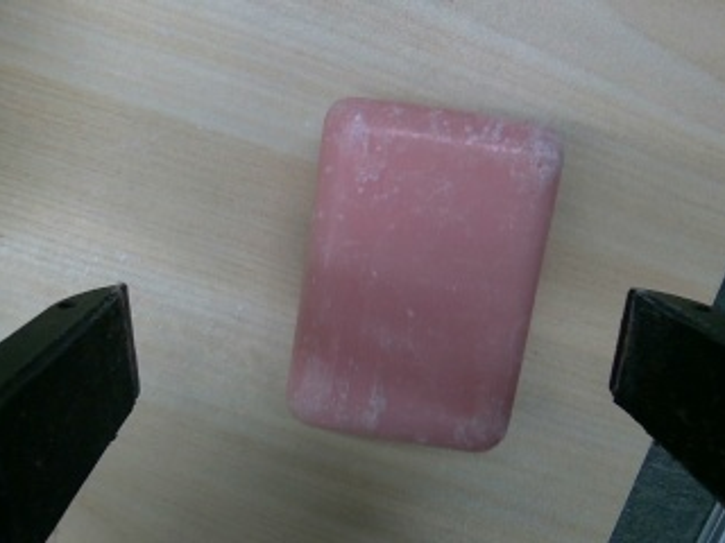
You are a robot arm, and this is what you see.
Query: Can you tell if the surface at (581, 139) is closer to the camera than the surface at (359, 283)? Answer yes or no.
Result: no
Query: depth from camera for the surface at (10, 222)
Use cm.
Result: approx. 13.6 centimeters
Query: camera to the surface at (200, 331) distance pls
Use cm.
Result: approx. 14.0 centimeters
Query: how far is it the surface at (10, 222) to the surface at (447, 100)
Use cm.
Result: approx. 12.8 centimeters
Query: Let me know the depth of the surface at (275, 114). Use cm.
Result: approx. 13.2 centimeters
